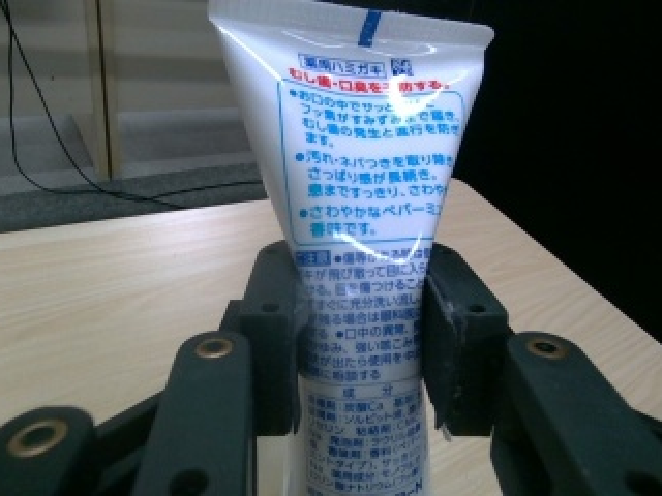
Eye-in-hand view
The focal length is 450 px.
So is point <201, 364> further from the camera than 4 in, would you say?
No
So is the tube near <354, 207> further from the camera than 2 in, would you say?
Yes
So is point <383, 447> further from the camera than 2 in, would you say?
Yes
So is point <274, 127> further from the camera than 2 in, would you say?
Yes
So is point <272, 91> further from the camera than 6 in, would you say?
No
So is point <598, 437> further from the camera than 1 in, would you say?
Yes
